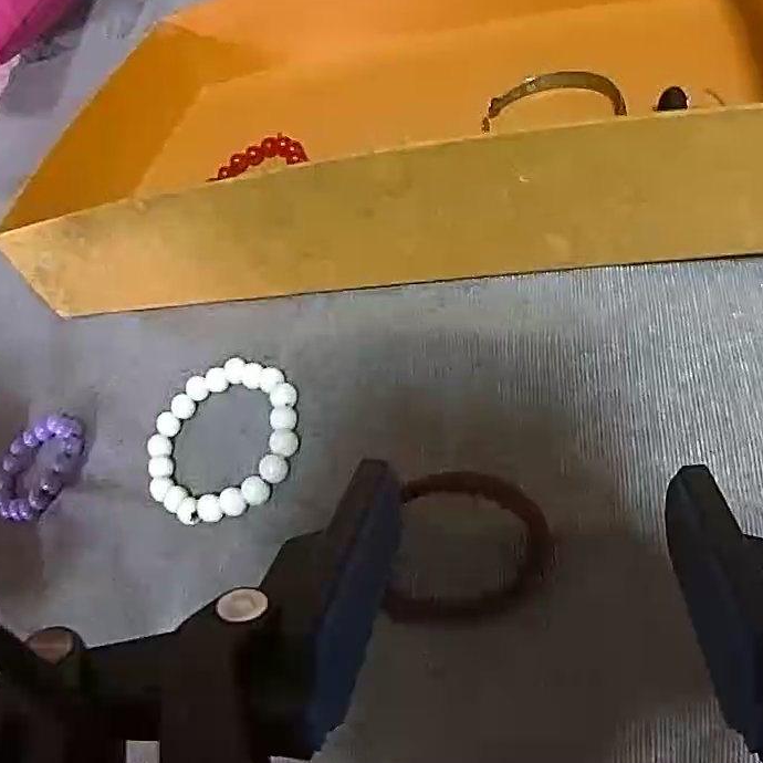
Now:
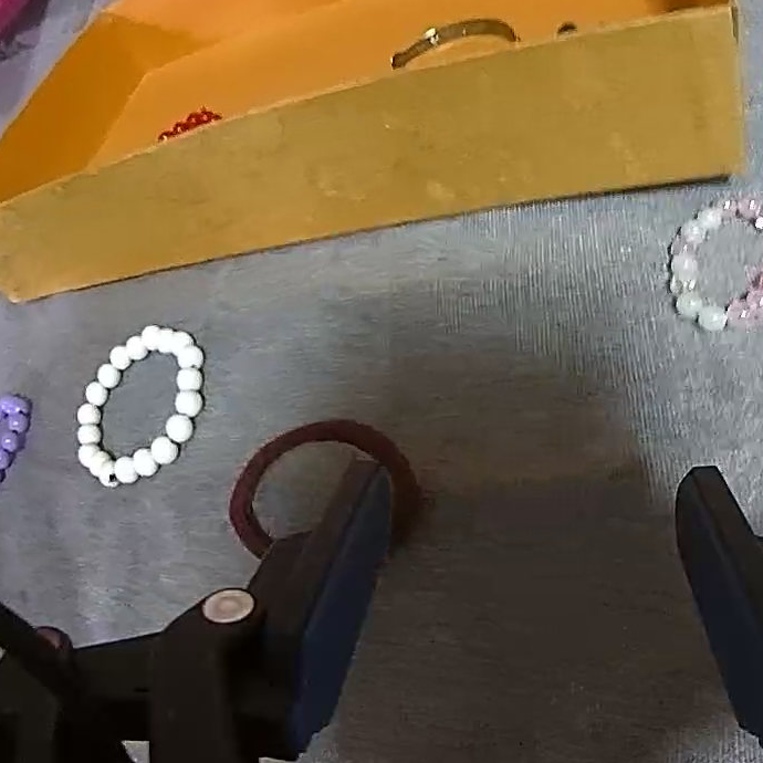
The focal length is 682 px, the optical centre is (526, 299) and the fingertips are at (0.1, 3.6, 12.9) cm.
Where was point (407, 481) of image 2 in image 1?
[539, 535]
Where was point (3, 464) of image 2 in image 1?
[52, 488]
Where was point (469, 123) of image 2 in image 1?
[593, 183]
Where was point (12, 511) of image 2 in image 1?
[66, 541]
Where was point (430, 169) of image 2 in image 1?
[547, 223]
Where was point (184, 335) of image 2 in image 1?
[274, 372]
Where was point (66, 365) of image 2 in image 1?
[129, 389]
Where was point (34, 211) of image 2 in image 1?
[97, 224]
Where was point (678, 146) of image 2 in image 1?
out of view
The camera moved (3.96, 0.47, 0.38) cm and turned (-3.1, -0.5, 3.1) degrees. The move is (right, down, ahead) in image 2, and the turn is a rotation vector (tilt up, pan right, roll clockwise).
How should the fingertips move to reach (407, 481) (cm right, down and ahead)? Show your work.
Match in image 1: (539, 535)
Lens distortion: small
Corrected for the turn = (539, 535) rotated by (3.1, 0.5, -3.1) degrees = (556, 493)
Shift in x = 556 - 407 = 149 px
Pixels from centre = 556 - 526 = 30 px
Depth = (focal length * move right - pixels from centre * move ahead) / shift = (682 * 3.96 - 30 * 0.38) / 149 = (2700.72 - 11.4) / 149 = 2689.32 / 149 = 18.0 cm
Right of the camera: about -3.3 cm
Down from the camera: about 5.0 cm
Offset = (right, down, depth) - fingertips = (-3.3, 5.0, 18.0) - (0.1, 3.6, 12.9) = (-3.4, 1.4, 5.1) cm
If I closed now, would that point be between the fingertips? no
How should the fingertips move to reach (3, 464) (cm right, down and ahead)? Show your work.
Match in image 1: (52, 488)
Lens distortion: too large to triangulate
Depth by eye: about 22.6 cm
Right of the camera: about -22.8 cm
Down from the camera: about 7.2 cm
Offset = (right, down, depth) - fingertips = (-22.8, 7.2, 22.6) - (0.1, 3.6, 12.9) = (-22.9, 3.6, 9.7) cm
If I closed now, would that point be between the fingertips? no
